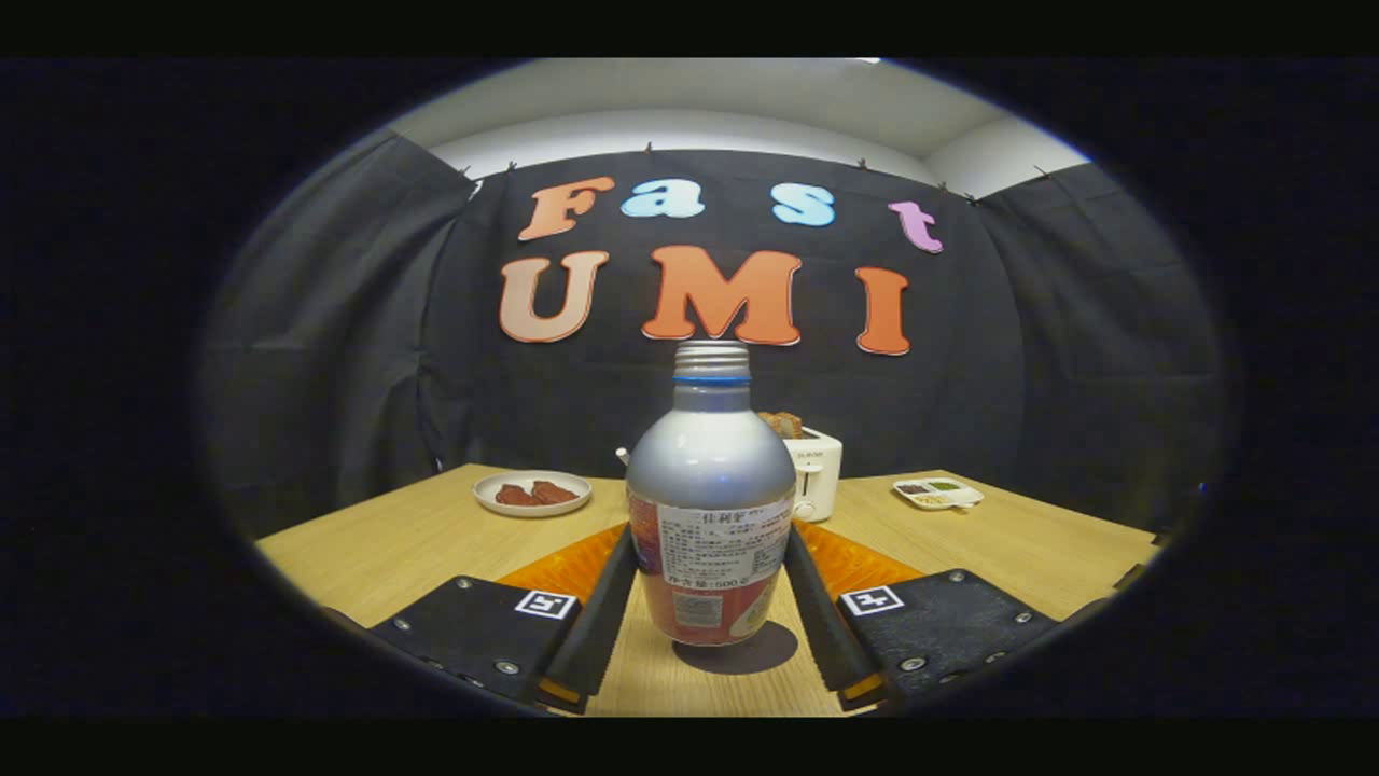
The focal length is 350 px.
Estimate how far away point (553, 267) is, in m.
0.843
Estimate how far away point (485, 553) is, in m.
0.340
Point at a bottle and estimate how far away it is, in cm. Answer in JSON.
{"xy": [709, 507], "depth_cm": 10.5}
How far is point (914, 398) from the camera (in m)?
0.793
